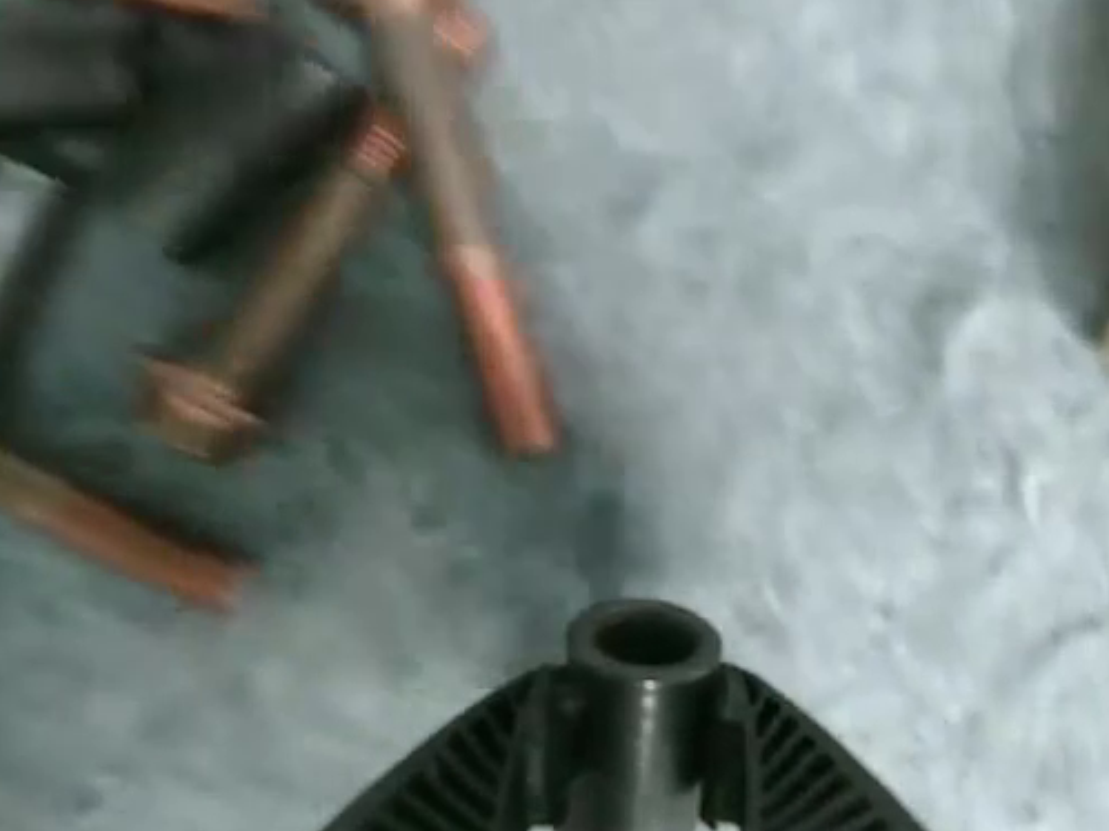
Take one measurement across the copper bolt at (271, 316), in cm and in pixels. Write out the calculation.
True size ≈ 4.5 cm
Opposite edges: (163, 439), (381, 192)
Size in the image = √((381 - 163)² + (439 - 192)²) = 329 px
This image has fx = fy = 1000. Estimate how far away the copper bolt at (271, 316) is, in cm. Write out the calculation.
Depth = focal length × true size / size in the image = 1000 × 4.5 / 329 = 13.7 cm
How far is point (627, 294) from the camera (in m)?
0.147
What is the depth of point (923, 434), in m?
0.147
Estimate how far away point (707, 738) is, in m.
0.119
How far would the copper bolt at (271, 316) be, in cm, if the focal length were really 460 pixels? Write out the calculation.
Depth = focal length × true size / size in the image = 460 × 4.5 / 329 = 6.3 cm
